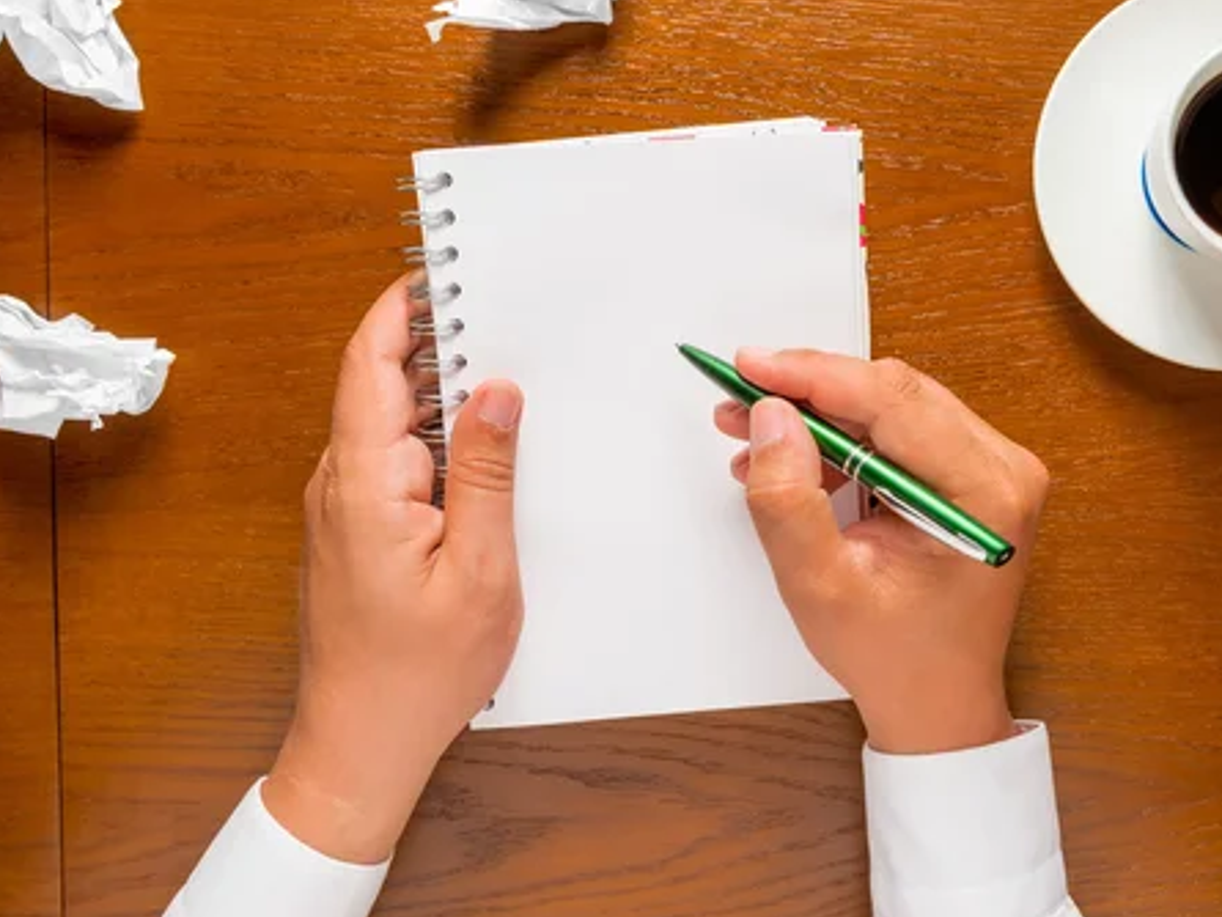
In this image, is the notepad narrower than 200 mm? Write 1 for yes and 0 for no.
1

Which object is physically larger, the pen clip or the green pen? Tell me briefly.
It's the green pen.

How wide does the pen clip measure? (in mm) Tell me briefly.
4 mm

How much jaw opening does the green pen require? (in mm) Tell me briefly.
It's about 11 mm across.

